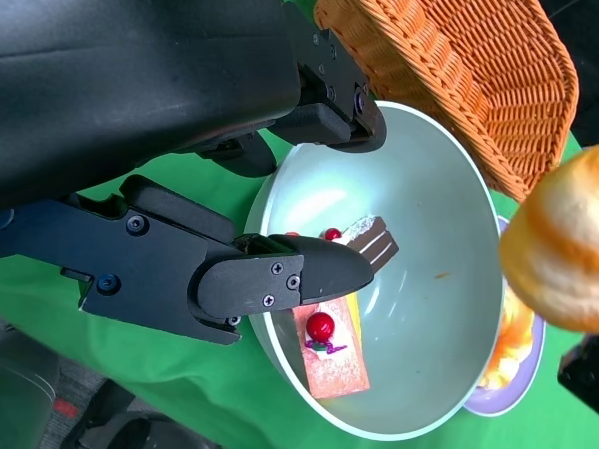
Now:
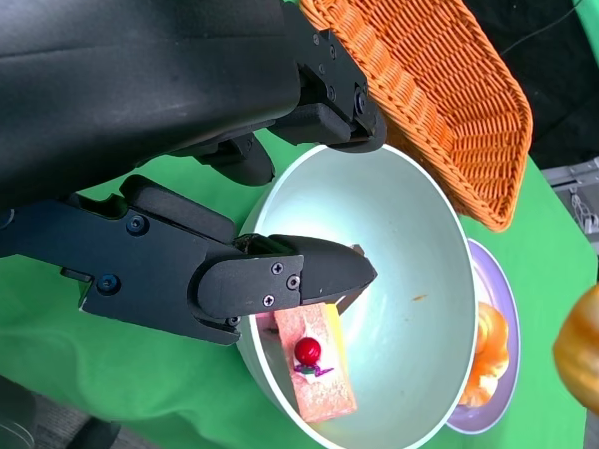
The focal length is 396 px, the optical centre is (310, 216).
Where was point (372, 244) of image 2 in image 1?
[394, 217]
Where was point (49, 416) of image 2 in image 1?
[76, 368]
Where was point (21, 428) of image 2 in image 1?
[43, 380]
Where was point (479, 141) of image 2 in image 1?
[517, 112]
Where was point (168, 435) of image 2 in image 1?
[178, 399]
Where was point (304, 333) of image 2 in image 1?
[317, 308]
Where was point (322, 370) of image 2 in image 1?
[334, 347]
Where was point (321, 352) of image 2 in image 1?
[334, 328]
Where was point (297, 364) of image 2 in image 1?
[309, 339]
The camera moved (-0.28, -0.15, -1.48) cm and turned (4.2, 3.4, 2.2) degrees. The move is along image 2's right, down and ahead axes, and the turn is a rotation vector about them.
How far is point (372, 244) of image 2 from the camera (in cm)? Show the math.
Same point in image 1: (394, 217)
Lens distortion: small
Without the rotation = (394, 217) rotated by (-4.2, -3.4, -2.2) degrees = (370, 243)
Disparity in x = 370 - 372 = -2 px, too small to triangulate
Depth ≈ 33.8 cm
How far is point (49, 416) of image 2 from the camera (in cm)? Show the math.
Same point in image 1: (76, 368)
Lens distortion: small
Without the rotation = (76, 368) rotated by (-4.2, -3.4, -2.2) degrees = (42, 419)
Disparity in x = 42 - 49 = -7 px, too small to triangulate
Depth ≈ 76.9 cm
